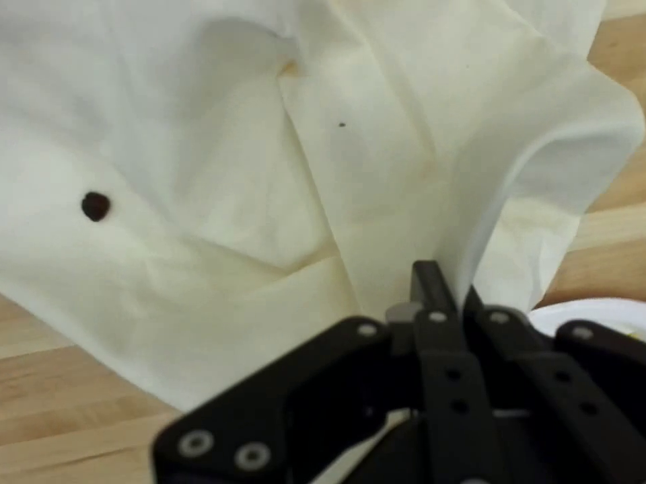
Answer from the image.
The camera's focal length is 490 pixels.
(1) At what distance from the camera does the spot at (40, 380) appear? Answer in mm. A rough figure will do. Just the number.
Solution: 325
(2) Figure out whether the spot at (536, 360) or the spot at (45, 38) is nearer the camera.
Solution: spot at (536, 360)
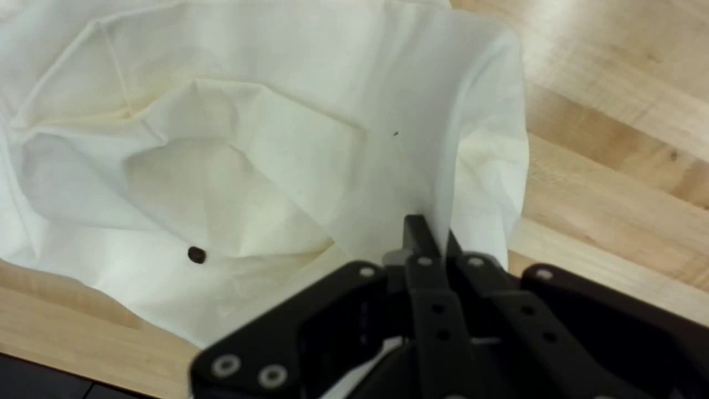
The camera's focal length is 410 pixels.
(3) At what distance from the camera does the spot at (438, 363) appear? Answer in mm. A rough figure will do. Just the number.
Solution: 76
